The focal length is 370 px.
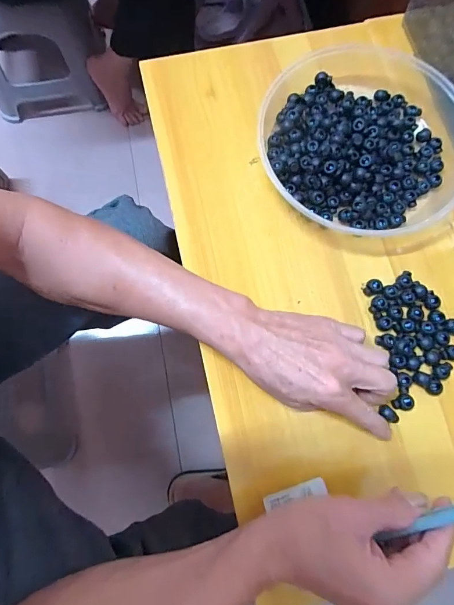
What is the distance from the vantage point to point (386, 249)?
40.8 centimetres

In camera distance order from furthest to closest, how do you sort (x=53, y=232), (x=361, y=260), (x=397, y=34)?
1. (x=397, y=34)
2. (x=361, y=260)
3. (x=53, y=232)

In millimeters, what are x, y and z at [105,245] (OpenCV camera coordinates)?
(-112, -54, 327)

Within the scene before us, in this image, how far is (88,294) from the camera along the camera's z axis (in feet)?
1.064

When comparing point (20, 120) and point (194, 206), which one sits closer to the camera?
point (194, 206)

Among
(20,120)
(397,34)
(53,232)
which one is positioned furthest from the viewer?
(20,120)

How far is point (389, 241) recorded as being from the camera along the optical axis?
407mm

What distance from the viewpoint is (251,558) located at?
0.900 ft

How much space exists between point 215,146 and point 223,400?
287 mm

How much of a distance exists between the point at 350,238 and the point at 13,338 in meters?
0.413

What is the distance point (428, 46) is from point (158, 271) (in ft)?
1.386

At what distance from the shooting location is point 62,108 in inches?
37.17

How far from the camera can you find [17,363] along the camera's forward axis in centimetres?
45.3

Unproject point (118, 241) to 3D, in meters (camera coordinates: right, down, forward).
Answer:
(-0.101, -0.058, 0.333)

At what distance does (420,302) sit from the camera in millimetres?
391

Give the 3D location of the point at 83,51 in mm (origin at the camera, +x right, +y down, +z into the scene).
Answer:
(-360, -627, 868)

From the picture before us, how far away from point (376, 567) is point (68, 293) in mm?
310

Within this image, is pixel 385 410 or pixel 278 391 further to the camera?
pixel 385 410

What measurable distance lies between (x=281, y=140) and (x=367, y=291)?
0.621ft

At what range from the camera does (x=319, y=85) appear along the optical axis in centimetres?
42.9

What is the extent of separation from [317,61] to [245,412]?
392 millimetres

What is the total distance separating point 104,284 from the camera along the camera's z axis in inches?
12.50

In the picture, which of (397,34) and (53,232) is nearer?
(53,232)
